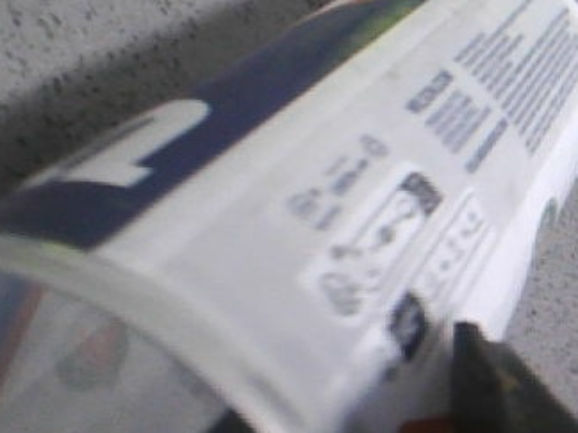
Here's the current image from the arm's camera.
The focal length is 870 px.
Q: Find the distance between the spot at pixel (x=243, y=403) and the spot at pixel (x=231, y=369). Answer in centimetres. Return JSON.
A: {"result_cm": 0.4}
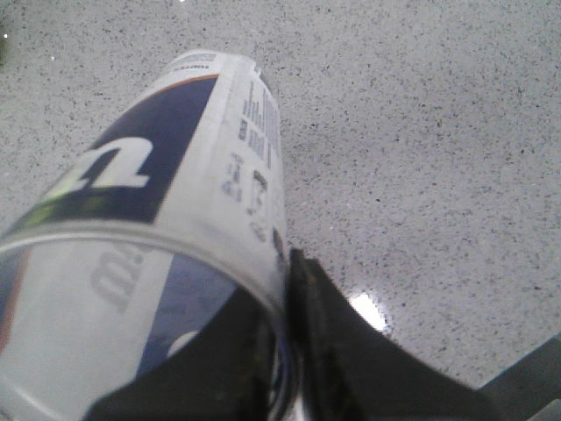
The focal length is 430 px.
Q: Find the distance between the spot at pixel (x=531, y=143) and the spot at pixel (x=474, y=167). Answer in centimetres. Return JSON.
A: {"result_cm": 4.7}
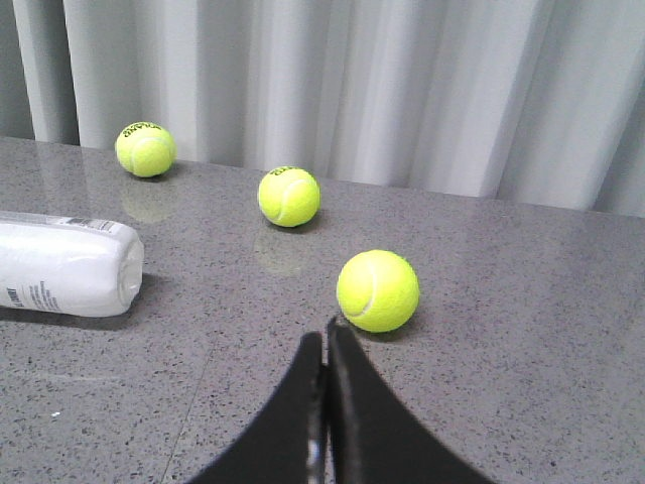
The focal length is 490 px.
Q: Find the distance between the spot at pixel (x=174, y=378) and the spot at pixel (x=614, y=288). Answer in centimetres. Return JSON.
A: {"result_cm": 43.9}
